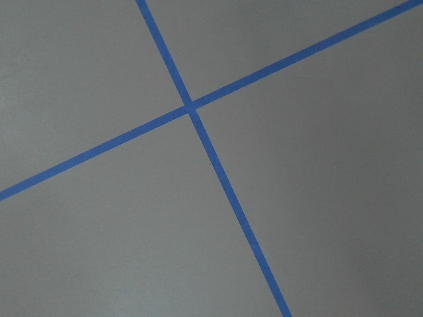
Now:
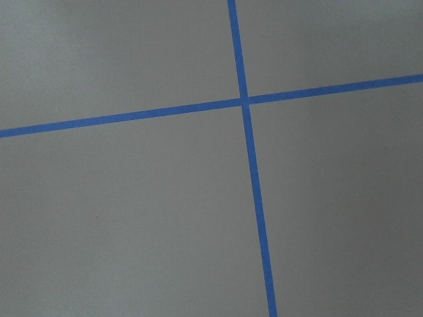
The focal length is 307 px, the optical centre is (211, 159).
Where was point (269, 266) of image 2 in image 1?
[267, 267]
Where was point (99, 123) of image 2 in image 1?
[47, 177]
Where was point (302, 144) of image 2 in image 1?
[263, 134]
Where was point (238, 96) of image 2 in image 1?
[182, 104]
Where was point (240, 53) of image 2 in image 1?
[170, 57]
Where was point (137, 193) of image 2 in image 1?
[110, 236]
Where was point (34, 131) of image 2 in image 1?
out of view
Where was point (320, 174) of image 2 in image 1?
[291, 158]
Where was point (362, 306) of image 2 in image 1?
[372, 277]
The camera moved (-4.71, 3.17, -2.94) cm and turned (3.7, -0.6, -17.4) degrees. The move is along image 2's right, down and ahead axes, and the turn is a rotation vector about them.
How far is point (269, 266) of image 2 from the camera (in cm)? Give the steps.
Same point in image 1: (267, 267)
Lens distortion: small
Corrected for the turn = (267, 267) rotated by (-3.7, 0.6, 17.4) degrees = (233, 303)
Disparity in y = 303 - 266 = 37 px
Pixels from centre = 303 - 159 = 144 px
Depth = (focal length * move down - pixels from centre * move ahead) / disparity = (307 * 3.17 - 144 * (-2.94)) / 37 = (973.19 - (-423.36)) / 37 = 1396.55 / 37 = 37.7 cm
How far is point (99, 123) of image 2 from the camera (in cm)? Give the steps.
Same point in image 1: (47, 177)
Lens distortion: small
Corrected for the turn = (47, 177) rotated by (-3.7, 0.6, 17.4) degrees = (50, 147)
Disparity in x = 50 - 99 = -49 px
Pixels from centre = 50 - 211 = -161 px
Depth = (focal length * move right - pixels from centre * move ahead) / disparity = (307 * (-4.71) - (-161) * (-2.94)) / (-49) = (-1445.97 - 473.34) / (-49) = -1919.31 / (-49) = 39.2 cm
